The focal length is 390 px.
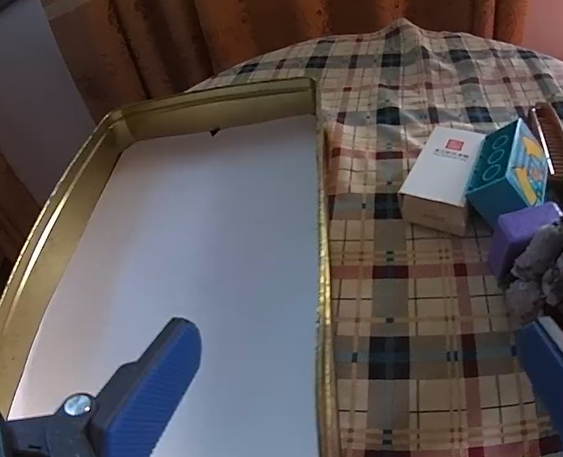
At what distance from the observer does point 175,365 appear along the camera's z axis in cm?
9.7

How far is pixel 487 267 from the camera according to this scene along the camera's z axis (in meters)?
0.199

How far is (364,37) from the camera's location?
41.6cm

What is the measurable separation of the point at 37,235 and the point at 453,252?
270 millimetres

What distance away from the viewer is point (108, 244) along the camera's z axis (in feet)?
0.879

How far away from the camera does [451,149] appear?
23.4 cm

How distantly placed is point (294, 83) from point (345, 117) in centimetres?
6.0

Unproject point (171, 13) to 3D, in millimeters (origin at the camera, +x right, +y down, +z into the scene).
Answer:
(-221, -387, 623)

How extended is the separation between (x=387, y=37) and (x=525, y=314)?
366mm

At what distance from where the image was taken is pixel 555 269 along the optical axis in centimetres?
13.1

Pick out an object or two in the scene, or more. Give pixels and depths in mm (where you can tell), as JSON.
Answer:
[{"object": "teal box", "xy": [509, 169], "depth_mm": 181}, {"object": "purple block", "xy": [524, 232]}, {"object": "dark hair clip", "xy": [548, 278], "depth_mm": 133}, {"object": "white box", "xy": [442, 178], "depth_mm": 218}, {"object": "gold tin tray", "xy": [53, 214], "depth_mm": 248}]

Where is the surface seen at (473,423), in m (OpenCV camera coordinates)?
(0.083, 0.092, 0.146)

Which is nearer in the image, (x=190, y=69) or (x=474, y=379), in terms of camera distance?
(x=474, y=379)

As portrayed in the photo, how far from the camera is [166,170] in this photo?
0.311 metres

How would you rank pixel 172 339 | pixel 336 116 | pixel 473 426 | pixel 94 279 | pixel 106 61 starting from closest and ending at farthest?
1. pixel 172 339
2. pixel 473 426
3. pixel 94 279
4. pixel 336 116
5. pixel 106 61

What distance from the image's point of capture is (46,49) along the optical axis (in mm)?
792

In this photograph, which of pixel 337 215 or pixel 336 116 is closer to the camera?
pixel 337 215

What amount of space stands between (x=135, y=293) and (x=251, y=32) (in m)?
0.609
